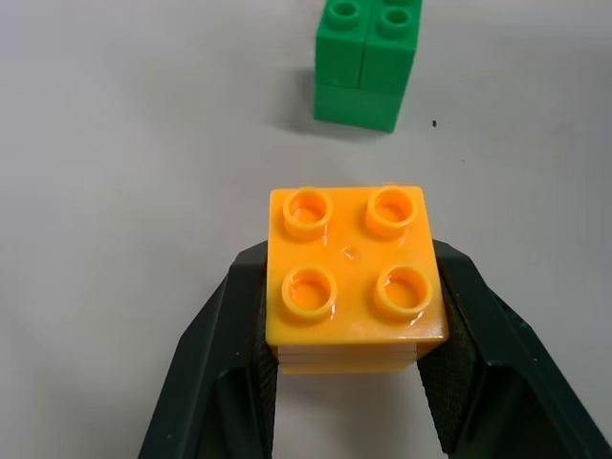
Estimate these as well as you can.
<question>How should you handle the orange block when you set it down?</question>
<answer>Lower it gently until it rests flat on the surface, then open your fingers slowly.</answer>
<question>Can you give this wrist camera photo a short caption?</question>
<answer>Toy bricks and a robot gripper</answer>
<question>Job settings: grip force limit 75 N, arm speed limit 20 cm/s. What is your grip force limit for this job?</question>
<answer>Your grip force limit is 75 N.</answer>
<question>Do you think the point at (x=260, y=148) or the point at (x=390, y=244) is closer to the camera?</question>
<answer>The point at (x=390, y=244).</answer>
<question>Does the gap between the lens and the green cube at (x=369, y=62) exceed 200 mm? True or false?</question>
<answer>False.</answer>
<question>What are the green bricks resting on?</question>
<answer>A pale gray surface</answer>
